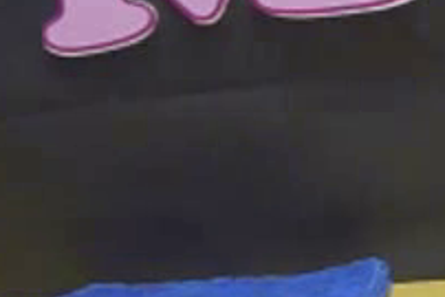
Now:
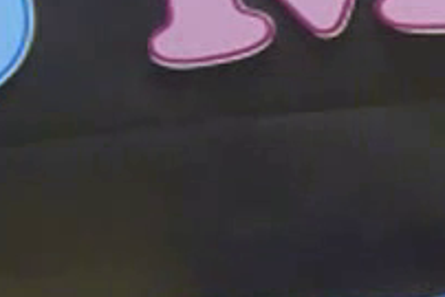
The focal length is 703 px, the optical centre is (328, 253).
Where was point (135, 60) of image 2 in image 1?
[31, 49]
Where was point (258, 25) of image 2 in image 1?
[142, 14]
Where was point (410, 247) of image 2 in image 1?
[291, 224]
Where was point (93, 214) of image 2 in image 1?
out of view
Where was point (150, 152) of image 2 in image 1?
[47, 138]
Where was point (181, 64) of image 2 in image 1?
[72, 53]
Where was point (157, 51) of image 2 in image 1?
[50, 41]
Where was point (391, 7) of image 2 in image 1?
out of view
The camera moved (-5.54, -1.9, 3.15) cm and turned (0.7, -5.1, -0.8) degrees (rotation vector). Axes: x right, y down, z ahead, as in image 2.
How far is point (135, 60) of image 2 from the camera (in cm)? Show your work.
Same point in image 1: (31, 49)
Lens distortion: too large to triangulate
Estimated depth ≈ 67.9 cm
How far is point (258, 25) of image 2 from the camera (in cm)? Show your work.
Same point in image 1: (142, 14)
Lens distortion: too large to triangulate
Estimated depth ≈ 63.9 cm
